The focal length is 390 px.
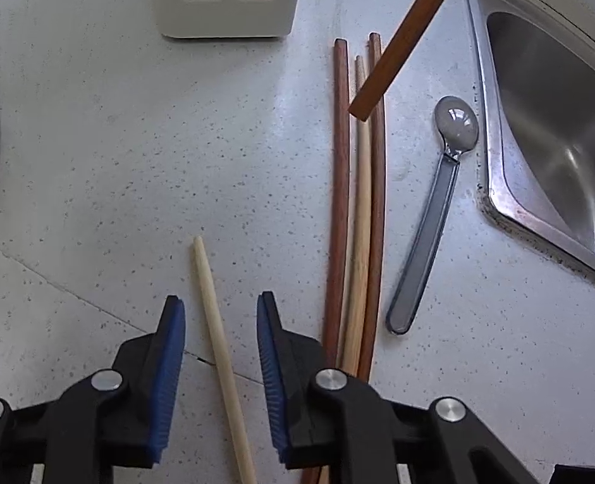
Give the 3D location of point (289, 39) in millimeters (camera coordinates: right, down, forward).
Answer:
(-1, -123, 215)

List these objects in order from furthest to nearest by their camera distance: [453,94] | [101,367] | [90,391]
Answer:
[453,94]
[101,367]
[90,391]

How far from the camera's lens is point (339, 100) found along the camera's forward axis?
196 millimetres

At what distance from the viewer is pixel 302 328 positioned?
14.9cm

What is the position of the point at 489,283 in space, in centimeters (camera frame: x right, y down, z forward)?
(9.7, 2.1, 17.8)

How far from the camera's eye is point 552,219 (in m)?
0.221

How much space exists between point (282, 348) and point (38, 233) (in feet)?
0.379

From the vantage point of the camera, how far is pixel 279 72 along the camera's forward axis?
201mm

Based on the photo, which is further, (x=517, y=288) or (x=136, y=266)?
(x=517, y=288)

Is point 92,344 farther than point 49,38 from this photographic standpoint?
No

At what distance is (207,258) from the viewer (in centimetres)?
15.1

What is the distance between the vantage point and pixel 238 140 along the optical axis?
17.6cm

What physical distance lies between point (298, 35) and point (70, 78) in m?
0.140

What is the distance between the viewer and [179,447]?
12.0 centimetres

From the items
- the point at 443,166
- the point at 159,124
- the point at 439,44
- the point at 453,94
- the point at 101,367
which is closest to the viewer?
the point at 101,367

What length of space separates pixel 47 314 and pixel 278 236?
99mm

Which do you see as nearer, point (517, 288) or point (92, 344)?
point (92, 344)

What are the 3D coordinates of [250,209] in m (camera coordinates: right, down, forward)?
(-0.020, -0.014, 0.164)

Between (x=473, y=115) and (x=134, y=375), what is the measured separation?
9.24 inches

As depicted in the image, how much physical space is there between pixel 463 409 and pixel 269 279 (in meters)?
0.095

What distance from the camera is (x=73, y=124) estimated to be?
0.160 m

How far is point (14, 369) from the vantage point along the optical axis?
113mm

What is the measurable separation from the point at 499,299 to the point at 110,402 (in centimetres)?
17.6
